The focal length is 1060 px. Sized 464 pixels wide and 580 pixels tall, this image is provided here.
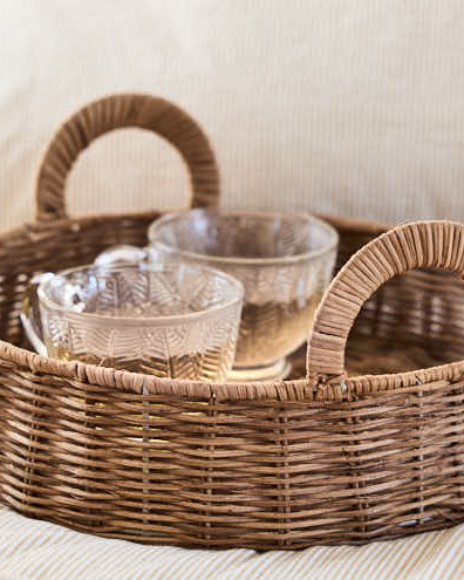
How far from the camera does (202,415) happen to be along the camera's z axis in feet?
2.09

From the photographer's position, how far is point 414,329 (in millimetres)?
1000

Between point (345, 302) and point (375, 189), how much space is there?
448mm

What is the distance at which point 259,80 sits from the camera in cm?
106

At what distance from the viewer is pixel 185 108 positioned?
3.50ft

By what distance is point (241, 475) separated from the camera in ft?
2.10

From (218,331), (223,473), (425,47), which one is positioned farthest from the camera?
(425,47)

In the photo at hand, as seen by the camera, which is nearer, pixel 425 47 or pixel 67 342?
pixel 67 342

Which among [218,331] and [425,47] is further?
[425,47]

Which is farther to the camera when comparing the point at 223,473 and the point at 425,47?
the point at 425,47

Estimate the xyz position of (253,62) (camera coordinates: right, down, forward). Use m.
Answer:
(0.02, -0.23, 1.06)

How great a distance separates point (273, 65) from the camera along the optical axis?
3.47 ft

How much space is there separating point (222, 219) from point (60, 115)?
21 centimetres

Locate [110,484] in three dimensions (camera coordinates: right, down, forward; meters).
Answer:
(-0.08, 0.12, 0.66)

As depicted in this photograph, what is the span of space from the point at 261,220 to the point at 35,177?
21 centimetres

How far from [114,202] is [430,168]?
0.32 metres

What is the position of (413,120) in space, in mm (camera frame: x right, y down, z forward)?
(179, -168, 1041)

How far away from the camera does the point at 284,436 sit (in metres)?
0.63

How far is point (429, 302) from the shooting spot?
3.25 feet

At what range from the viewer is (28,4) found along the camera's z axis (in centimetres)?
110

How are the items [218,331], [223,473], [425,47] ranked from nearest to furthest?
[223,473] < [218,331] < [425,47]

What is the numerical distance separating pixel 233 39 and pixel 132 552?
23.3 inches

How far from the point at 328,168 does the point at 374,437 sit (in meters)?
0.46
